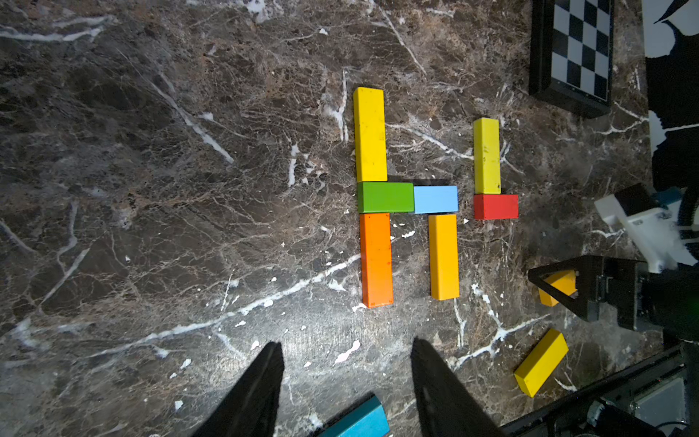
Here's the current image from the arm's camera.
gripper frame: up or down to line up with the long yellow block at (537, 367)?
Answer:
Down.
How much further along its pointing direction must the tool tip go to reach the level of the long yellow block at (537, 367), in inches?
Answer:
5.5 in.
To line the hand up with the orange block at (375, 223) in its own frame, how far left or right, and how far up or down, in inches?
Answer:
1.3 in to the right, 1.4 in down.
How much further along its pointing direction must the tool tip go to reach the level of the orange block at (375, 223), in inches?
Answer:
6.2 in.
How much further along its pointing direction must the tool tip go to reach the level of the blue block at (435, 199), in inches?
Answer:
7.5 in.
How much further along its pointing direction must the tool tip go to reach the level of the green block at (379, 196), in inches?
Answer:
6.7 in.
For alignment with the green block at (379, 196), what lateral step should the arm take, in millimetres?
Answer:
37 mm to the right.
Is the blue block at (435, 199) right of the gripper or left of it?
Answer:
Right.
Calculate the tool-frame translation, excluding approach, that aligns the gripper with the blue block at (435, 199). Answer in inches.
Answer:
4.1 in to the right, 1.0 in down.
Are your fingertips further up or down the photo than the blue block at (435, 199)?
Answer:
Down.
